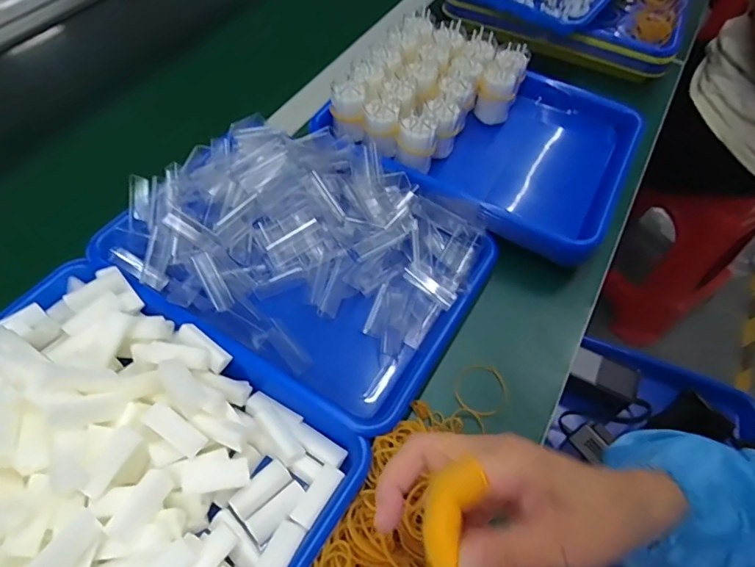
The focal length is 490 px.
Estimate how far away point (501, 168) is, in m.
0.518
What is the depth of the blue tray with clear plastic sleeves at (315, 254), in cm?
46.6
